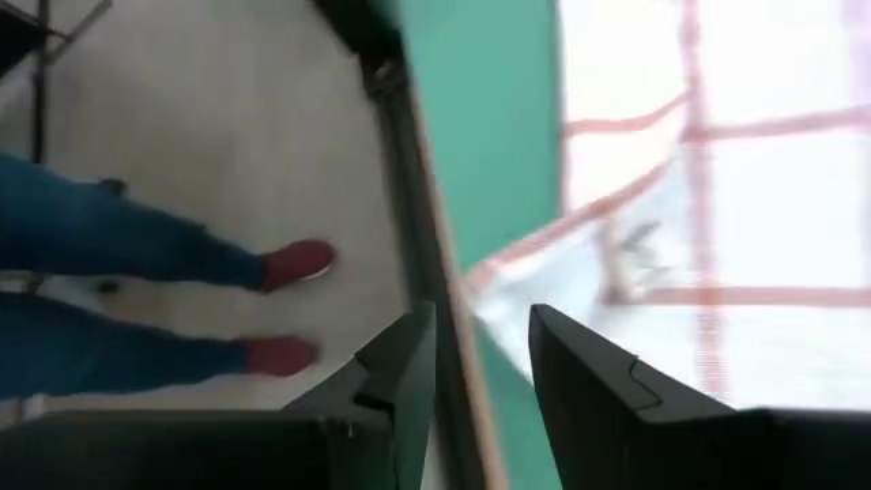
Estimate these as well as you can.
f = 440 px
[INFO] gripper-frame in-plane end effector move to the cloth @ (717, 86): right 10.0 cm and up 5.4 cm
[INFO] fingertips to the cloth @ (717, 86) along approach axis: 9.2 cm
